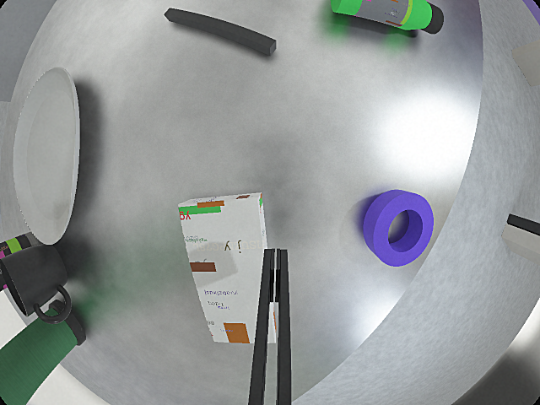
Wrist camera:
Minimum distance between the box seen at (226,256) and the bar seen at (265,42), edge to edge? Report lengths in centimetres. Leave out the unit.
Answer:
10.1
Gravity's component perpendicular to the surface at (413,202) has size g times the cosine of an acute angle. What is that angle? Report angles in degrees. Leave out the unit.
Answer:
0
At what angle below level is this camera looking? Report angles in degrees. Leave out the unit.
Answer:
79
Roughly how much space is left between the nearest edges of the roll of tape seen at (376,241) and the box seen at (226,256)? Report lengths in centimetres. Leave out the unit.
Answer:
7.3
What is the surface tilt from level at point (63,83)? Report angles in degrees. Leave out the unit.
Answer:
27
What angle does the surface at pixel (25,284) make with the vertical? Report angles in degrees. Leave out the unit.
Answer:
1
